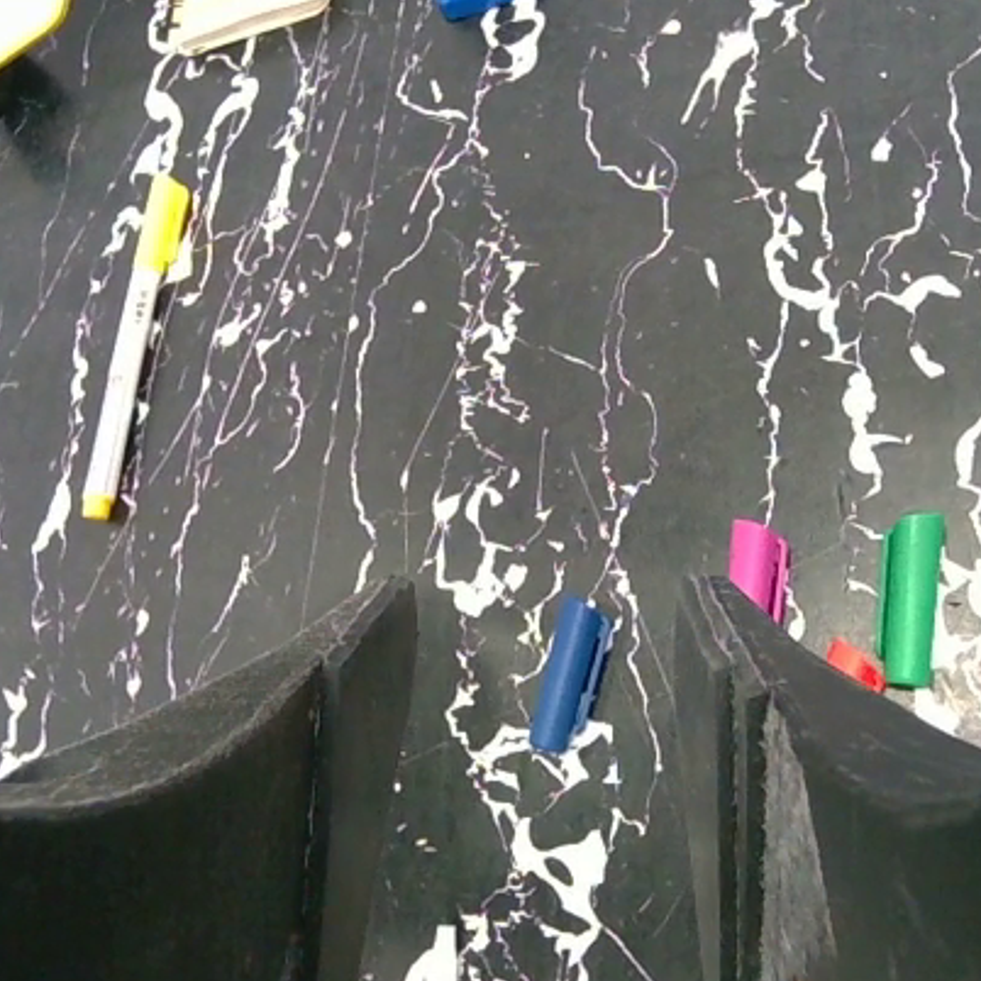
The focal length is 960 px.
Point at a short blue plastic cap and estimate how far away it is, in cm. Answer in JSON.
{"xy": [569, 669], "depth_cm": 25.9}
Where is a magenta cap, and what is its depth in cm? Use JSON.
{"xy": [757, 562], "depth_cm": 24.6}
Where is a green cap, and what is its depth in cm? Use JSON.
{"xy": [916, 599], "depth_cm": 22.9}
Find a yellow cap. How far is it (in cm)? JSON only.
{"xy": [167, 218], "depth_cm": 38.0}
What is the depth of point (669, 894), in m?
0.241
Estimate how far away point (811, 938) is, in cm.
6.9
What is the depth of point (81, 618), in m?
0.345
